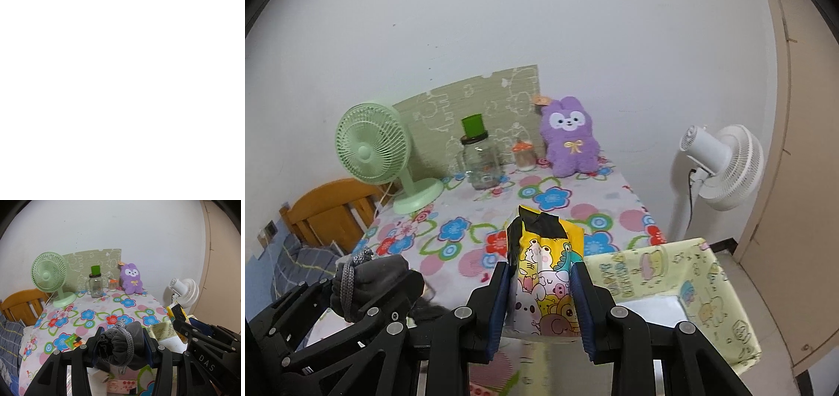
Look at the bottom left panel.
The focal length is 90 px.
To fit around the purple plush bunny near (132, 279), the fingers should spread 5 in.
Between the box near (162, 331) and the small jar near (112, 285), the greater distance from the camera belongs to the small jar.
